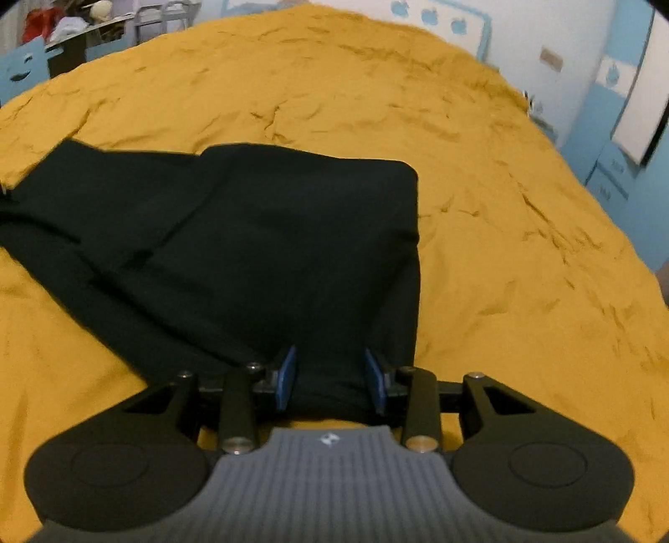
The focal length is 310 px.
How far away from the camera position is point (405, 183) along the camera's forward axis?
7.76 inches

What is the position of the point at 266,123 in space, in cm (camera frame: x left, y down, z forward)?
(8.1, -19.1, 33.8)

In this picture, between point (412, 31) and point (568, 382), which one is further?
point (412, 31)

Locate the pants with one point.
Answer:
[272, 233]

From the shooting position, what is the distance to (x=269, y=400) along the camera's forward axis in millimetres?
90

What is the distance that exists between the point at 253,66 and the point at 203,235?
0.66m

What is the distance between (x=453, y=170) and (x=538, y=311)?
19.2 cm

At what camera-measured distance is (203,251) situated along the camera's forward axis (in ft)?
0.53

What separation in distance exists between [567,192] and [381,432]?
1.588 feet

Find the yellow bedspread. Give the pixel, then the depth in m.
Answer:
(501, 250), 0.235 m

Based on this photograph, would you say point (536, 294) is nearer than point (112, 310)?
No

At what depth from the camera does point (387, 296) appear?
0.16 meters

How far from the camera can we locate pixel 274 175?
0.19 m

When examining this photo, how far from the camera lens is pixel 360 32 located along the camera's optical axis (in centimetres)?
95.9

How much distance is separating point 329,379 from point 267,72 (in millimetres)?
674

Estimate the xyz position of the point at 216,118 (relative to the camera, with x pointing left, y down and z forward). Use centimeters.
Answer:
(14.6, -20.4, 33.4)

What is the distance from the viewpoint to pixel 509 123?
2.062 feet

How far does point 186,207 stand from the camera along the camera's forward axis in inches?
7.38

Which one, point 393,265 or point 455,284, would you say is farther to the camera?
point 455,284
